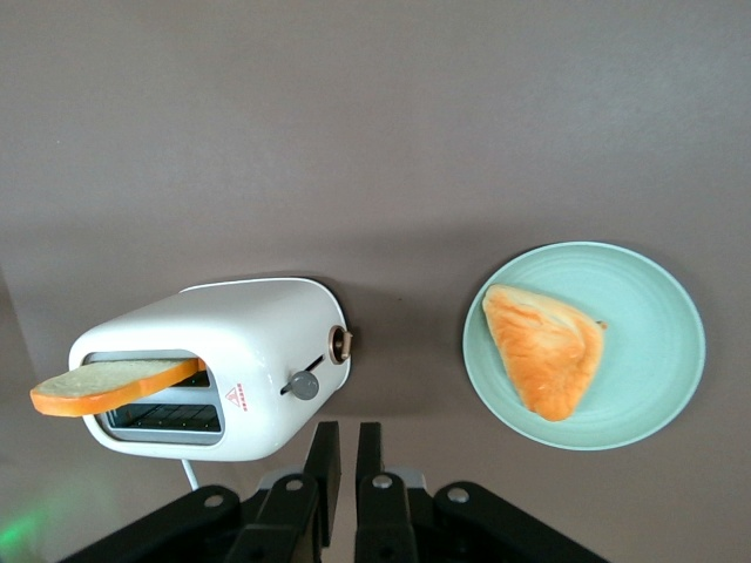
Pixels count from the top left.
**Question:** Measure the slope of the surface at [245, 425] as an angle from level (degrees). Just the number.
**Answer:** 1

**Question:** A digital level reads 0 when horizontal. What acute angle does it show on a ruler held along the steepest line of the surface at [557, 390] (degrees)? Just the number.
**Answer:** 33

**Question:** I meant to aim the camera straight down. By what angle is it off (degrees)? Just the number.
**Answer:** 23

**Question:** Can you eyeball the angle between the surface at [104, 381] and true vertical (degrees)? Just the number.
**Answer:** 1

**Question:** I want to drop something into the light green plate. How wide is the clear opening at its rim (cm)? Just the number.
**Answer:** 19

